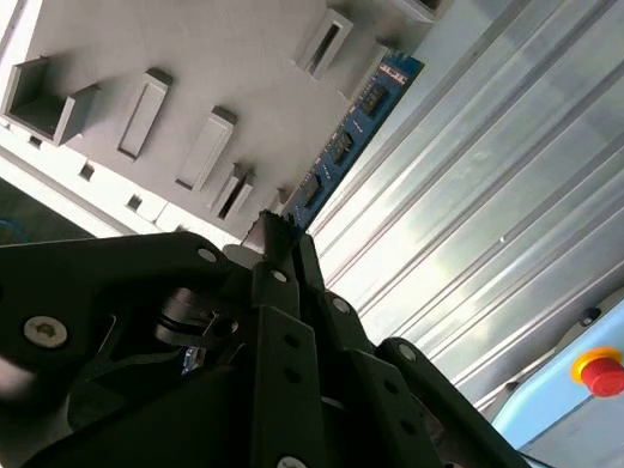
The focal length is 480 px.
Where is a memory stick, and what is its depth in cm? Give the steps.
Position in the image: (356, 133)
Opposite edges: (292, 220), (408, 55)
Size in the image = sqrt((408 - 292)^2 + (220 - 55)^2) = 202 px
True size: about 5.9 cm
Depth = focal length * true size / size in the image = 480 * 5.9 / 202 = 14.0 cm
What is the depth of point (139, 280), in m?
0.10
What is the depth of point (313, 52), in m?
0.29
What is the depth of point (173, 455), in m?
0.07
